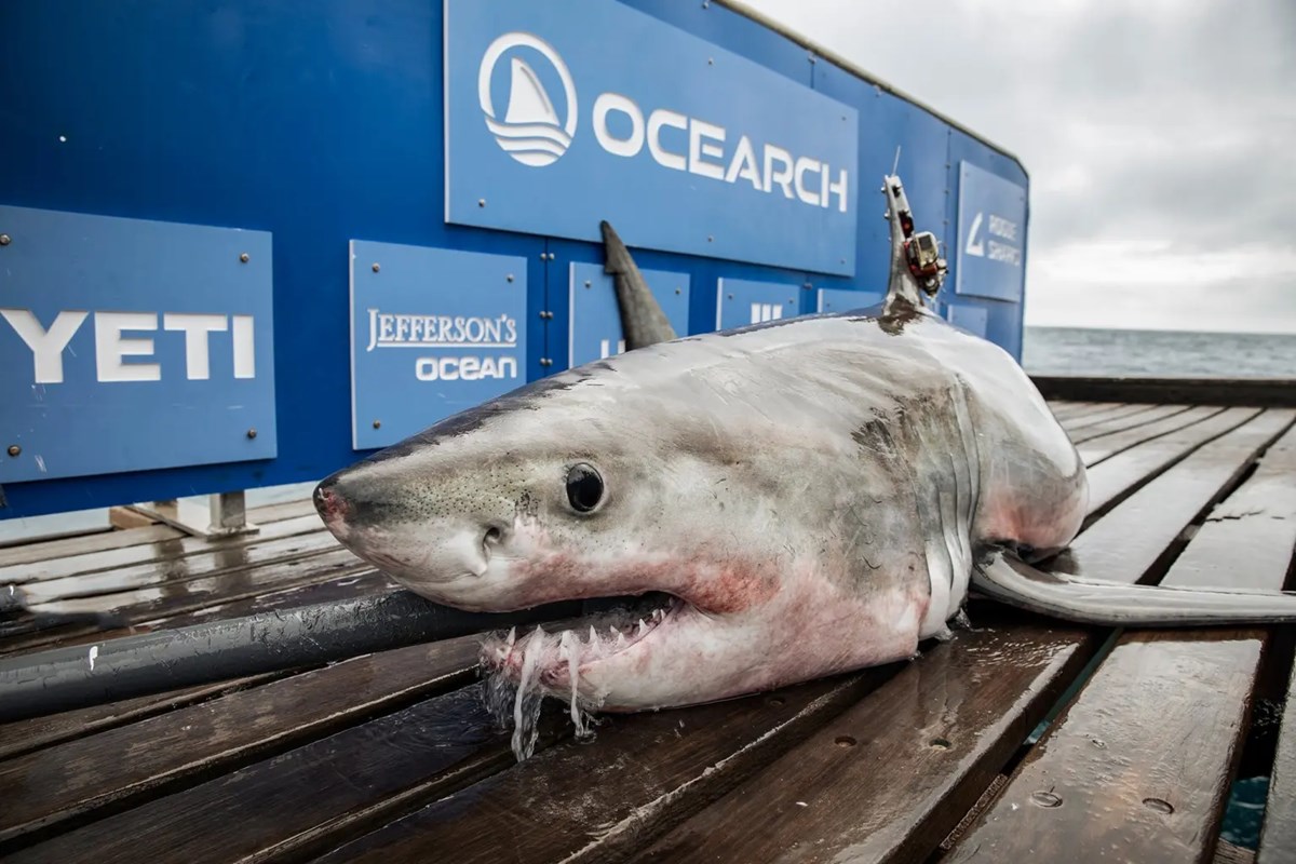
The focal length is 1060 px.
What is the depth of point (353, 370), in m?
1.90
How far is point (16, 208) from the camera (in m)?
1.50
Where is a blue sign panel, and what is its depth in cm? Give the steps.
Pixel: (429, 336)
Edge pixels: (351, 444), (494, 255)
Apparent size = √((494 - 351)² + (444 - 255)²) = 237 px
True size ≈ 45.0 cm
Distance from the camera = focal length × true size / apparent size = 1060 × 45.0 / 237 = 201.3 cm
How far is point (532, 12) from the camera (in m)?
2.13
